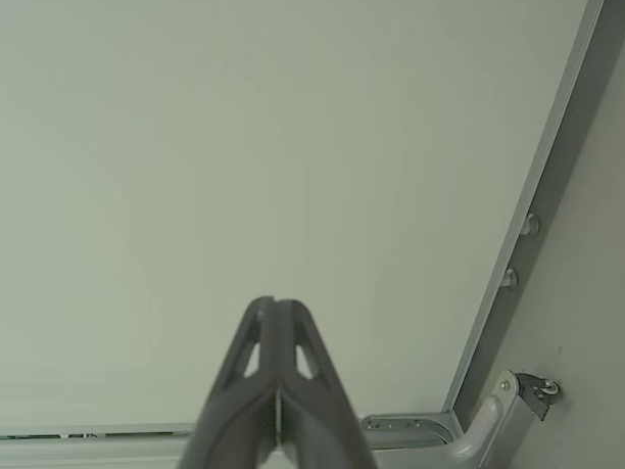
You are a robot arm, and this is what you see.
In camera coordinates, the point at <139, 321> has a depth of 71.5 centimetres.
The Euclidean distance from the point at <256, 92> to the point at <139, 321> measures 37.2 centimetres.
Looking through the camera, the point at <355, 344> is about 80.6 centimetres away.
